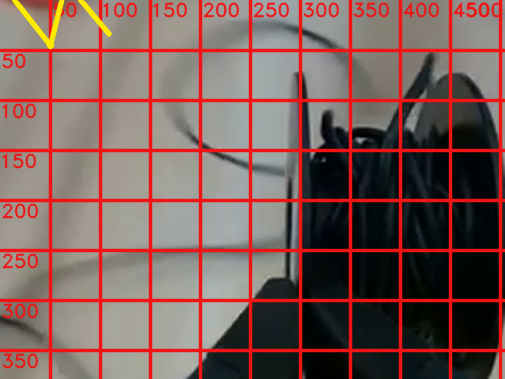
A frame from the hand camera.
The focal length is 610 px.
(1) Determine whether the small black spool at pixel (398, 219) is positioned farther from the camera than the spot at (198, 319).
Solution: no
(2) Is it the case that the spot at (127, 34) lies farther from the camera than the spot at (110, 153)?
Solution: yes
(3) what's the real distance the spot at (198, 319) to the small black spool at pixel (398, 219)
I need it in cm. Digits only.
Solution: 11.9
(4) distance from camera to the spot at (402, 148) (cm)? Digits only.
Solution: 13.3
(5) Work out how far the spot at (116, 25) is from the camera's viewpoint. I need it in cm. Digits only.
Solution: 32.2
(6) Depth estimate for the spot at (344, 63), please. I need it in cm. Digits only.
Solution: 28.6
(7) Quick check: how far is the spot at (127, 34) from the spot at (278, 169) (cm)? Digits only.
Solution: 11.9
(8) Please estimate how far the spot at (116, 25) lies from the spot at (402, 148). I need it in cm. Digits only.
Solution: 22.9
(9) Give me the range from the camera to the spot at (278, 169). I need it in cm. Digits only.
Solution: 25.8
